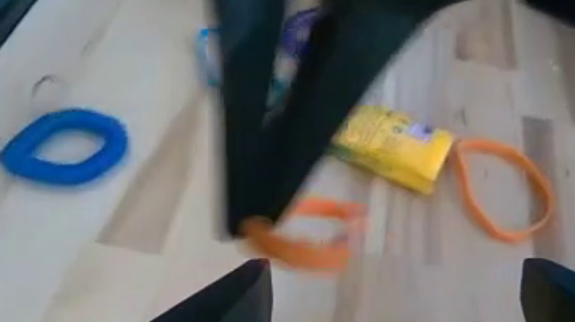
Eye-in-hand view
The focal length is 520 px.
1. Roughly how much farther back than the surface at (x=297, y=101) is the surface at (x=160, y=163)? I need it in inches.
7.1 inches.
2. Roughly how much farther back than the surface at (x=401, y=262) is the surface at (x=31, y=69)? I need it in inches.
2.9 inches.
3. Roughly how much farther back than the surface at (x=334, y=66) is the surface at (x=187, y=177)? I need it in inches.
7.0 inches.
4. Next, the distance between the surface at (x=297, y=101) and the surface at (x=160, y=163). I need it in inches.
7.6 inches.
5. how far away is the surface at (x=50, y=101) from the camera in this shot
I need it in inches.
12.1 inches.
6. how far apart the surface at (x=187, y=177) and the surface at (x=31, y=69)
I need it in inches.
4.8 inches.
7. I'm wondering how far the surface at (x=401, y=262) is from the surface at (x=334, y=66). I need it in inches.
6.7 inches.
